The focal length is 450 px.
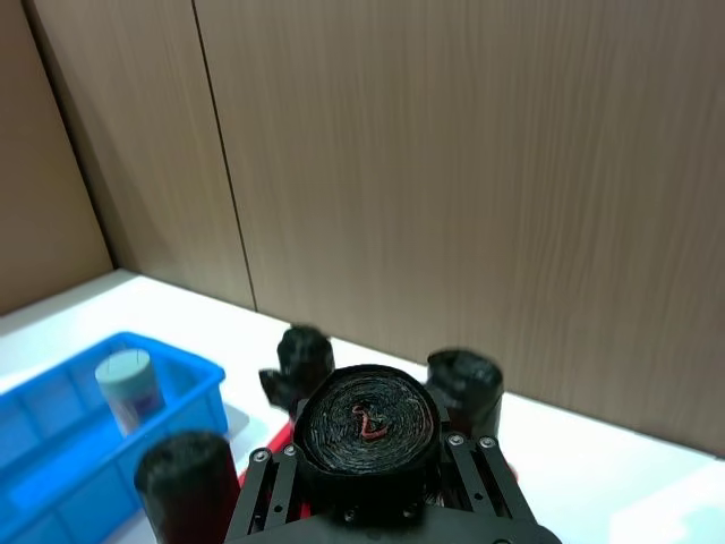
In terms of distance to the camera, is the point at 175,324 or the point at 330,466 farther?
the point at 175,324

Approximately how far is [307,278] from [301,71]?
0.251m

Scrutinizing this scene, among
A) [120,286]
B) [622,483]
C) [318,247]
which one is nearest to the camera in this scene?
[622,483]

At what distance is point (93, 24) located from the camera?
0.623m

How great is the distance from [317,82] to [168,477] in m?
0.390

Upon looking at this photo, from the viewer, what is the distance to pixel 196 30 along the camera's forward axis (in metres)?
0.524

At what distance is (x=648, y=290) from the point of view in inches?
14.36

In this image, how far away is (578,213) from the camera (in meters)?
0.371

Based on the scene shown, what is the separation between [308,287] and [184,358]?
0.191m

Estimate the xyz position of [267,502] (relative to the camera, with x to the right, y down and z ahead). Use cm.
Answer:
(-2.7, 6.8, 13.1)

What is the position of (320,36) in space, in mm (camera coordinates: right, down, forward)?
(-40, -234, 440)

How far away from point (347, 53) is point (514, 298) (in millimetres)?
289

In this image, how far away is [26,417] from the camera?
43.6 centimetres

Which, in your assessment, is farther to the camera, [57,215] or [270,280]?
[57,215]

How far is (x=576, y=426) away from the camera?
0.434m

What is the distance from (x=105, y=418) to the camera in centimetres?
48.7

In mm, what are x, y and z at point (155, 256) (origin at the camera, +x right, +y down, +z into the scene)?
(-361, -28, 784)

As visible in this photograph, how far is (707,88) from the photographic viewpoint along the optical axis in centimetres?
29.5

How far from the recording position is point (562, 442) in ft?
1.374

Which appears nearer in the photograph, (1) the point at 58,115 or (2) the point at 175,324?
(2) the point at 175,324

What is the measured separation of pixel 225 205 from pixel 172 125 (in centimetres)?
13.3

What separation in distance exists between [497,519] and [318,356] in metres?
0.202

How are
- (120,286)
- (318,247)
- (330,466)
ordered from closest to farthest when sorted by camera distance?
(330,466) < (318,247) < (120,286)
